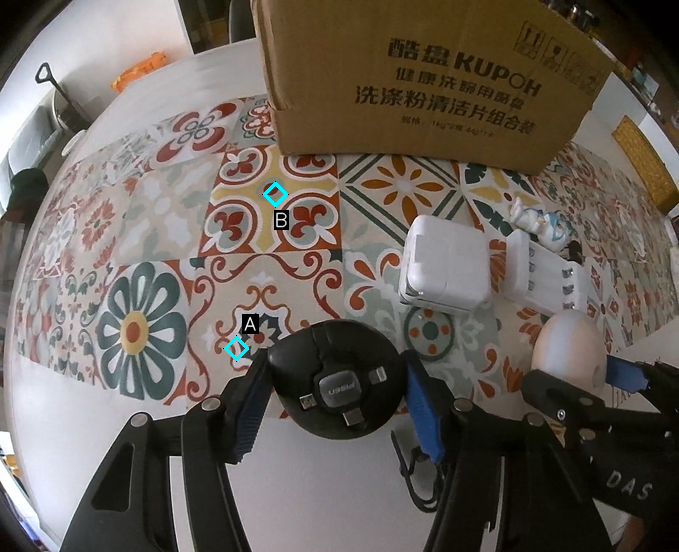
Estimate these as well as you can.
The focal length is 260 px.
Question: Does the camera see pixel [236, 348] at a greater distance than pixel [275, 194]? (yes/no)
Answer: no

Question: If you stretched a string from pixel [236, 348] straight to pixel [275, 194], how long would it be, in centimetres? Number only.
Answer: 10.1

